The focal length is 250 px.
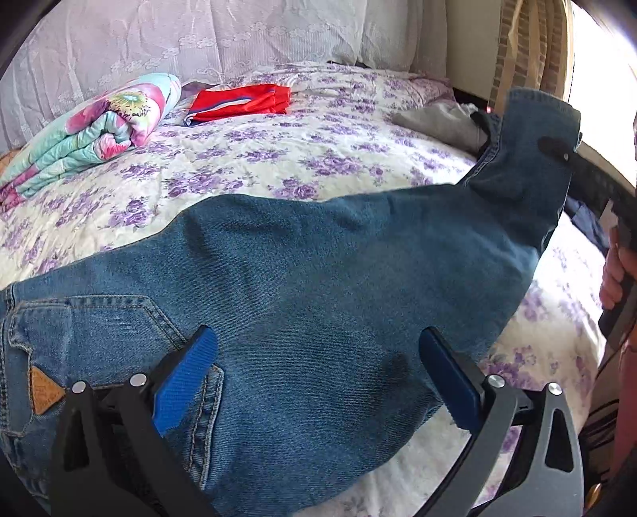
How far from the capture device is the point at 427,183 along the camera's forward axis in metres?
0.260

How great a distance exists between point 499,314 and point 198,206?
0.649ft

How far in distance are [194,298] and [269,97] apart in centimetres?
49.7

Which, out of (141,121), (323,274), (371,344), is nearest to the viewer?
(371,344)

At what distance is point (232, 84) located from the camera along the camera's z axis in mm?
523

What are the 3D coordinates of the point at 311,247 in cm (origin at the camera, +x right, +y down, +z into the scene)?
(-0.3, -0.8, 14.5)

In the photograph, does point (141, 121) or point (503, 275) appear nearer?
point (503, 275)

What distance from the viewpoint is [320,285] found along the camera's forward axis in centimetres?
13.2

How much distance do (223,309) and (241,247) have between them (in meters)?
0.037

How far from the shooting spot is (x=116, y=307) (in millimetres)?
88

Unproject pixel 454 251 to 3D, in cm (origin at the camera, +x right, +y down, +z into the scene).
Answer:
(9.7, -0.7, 15.4)

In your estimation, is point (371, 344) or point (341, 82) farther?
point (341, 82)

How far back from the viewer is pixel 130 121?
25.1cm

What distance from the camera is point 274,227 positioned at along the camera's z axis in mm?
140

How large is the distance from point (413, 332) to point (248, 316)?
0.083 m

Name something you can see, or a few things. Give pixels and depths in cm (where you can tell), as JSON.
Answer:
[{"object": "lace-covered headboard", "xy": [199, 40]}, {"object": "folded floral quilt", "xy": [92, 131]}, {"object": "floral bedspread", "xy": [247, 159], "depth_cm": 27.0}, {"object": "red garment", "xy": [239, 102], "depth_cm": 43.9}]

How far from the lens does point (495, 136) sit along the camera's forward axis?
0.347m

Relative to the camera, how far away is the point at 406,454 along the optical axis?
78mm
